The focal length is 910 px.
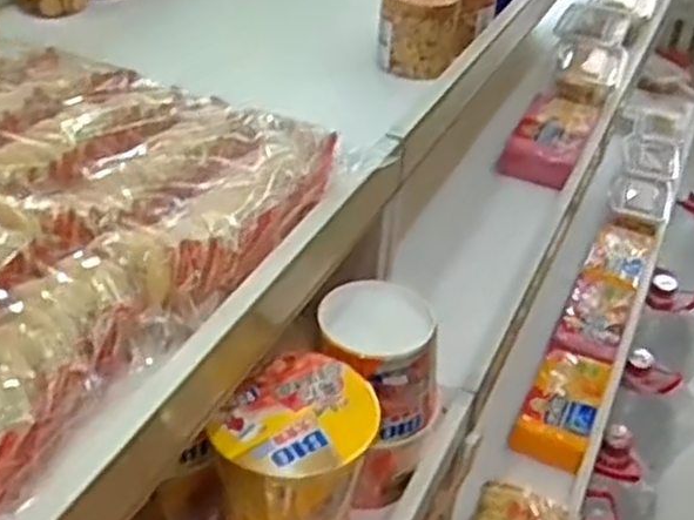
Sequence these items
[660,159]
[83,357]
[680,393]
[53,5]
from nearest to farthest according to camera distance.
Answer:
[83,357]
[53,5]
[680,393]
[660,159]

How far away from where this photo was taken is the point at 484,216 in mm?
1643

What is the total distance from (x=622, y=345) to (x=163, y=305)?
4.222ft

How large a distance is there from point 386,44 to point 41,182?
54.9 cm

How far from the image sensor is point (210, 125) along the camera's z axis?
0.87 metres

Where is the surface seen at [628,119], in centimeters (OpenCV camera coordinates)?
(79.5, -39.7, 255.0)

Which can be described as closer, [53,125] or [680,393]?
[53,125]

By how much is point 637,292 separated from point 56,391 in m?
1.59

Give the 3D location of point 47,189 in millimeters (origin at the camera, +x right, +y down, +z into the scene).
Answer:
(-247, -58, 753)

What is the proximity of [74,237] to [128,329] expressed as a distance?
0.334 ft

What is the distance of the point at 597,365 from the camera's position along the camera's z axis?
1.65m

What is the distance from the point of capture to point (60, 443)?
1.944 ft

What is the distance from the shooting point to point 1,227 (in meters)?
0.70

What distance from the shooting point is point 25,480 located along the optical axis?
566mm

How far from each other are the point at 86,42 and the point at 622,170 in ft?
4.95

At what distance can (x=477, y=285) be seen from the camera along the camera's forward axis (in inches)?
60.59

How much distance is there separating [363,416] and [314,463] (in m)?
0.07

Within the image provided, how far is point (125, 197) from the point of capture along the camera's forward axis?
740 mm

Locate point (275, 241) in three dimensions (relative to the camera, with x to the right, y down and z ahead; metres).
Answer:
(-0.060, -0.016, 0.761)

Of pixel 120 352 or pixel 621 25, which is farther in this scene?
pixel 621 25

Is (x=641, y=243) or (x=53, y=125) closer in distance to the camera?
(x=53, y=125)

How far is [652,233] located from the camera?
207.8 centimetres

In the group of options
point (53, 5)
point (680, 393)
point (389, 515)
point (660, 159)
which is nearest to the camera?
point (389, 515)
